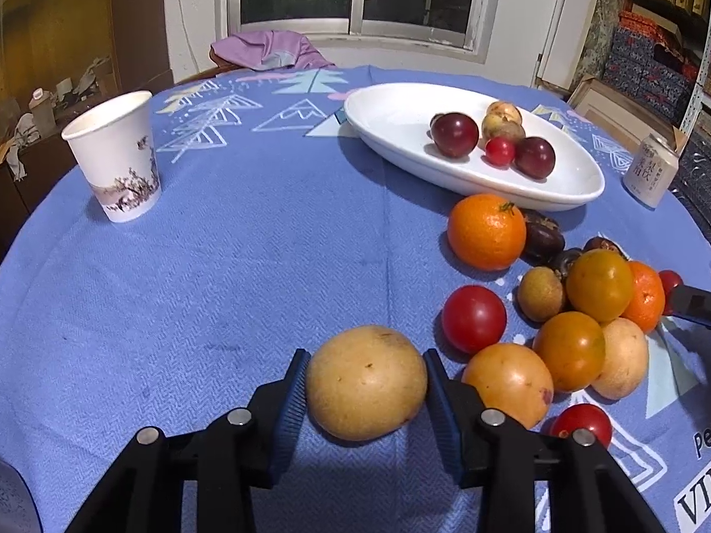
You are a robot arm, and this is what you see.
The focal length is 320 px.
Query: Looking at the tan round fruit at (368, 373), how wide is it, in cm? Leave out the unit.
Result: 4.2
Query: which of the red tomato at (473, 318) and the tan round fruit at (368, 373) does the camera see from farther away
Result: red tomato
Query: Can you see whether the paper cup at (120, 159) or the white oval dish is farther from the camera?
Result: white oval dish
